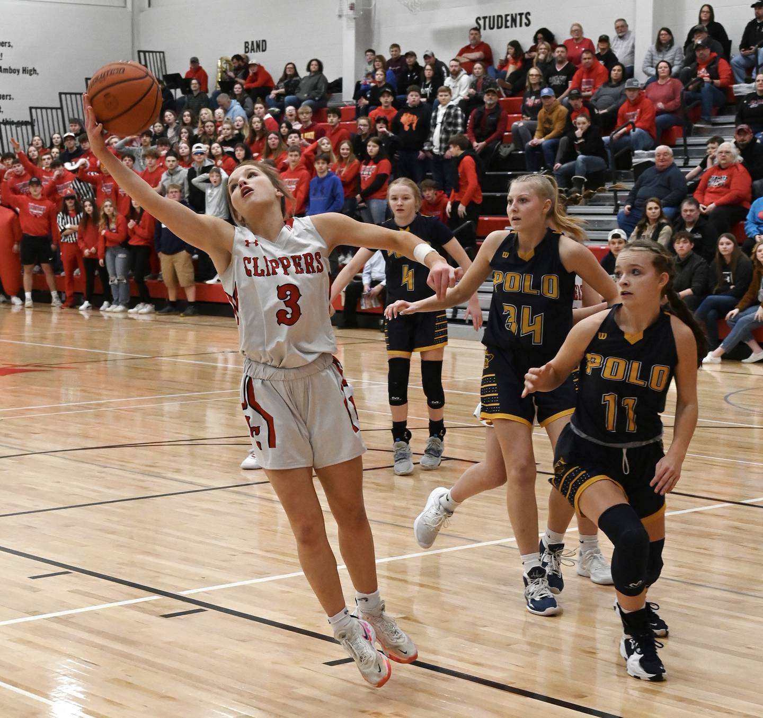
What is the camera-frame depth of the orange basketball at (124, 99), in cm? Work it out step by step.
Opposite edges: (88, 99), (162, 99)
True span across the line of sight ≈ 26.6 cm
Apparent span = 162 - 88 = 74 px
Focal length ≈ 1130 px
Distance = focal length * true span / apparent span = 1130 * 26.6 / 74 = 406.2 cm
